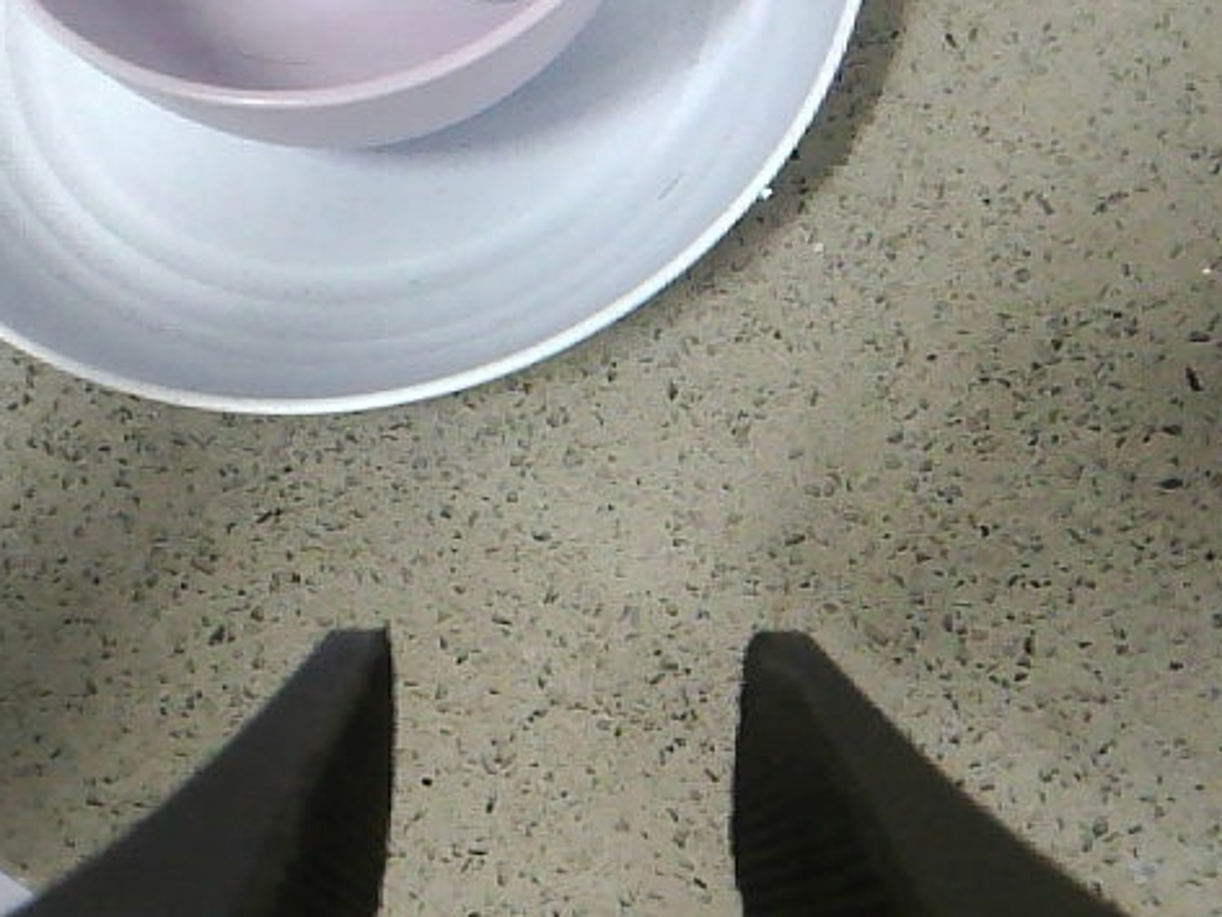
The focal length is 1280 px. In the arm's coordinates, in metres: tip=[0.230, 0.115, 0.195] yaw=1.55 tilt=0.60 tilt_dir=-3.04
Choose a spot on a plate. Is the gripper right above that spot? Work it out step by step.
Plate: pixel (179, 262)
Where the gripper would land: (618, 721)
Gap right in the image ≈ -0.091 m
Gap up in the image ≈ 0.090 m
Image right, in the arm's axes = (cos(yaw), sin(yaw)) = (cos(1.55), sin(1.55)) = (0.021, 1.000)
Image up, in the arm's axes = (-sin(yaw), cos(yaw)) = (-1.000, 0.021)
Move = gap right × image right + gap up × image up = -0.091 × (0.021, 1.000) + 0.090 × (-1.000, 0.021) = (-0.092, -0.089) m
New position = tip + move = (0.230, 0.115) + (-0.092, -0.089) = (0.138, 0.026) m
Length of the move = √((-0.092)² + (-0.089)²) = 0.128 m
Lined up (within 0.02 m)? 0.128 ≥ 0.02, so no
